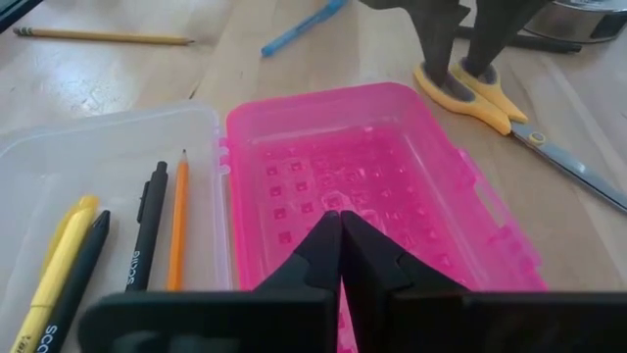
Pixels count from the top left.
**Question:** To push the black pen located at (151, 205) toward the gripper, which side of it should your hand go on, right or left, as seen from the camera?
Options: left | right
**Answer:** left

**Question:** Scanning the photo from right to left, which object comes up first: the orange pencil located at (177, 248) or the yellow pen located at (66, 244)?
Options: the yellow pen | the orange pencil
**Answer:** the orange pencil

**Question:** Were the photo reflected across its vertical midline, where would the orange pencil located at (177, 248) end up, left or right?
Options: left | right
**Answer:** right

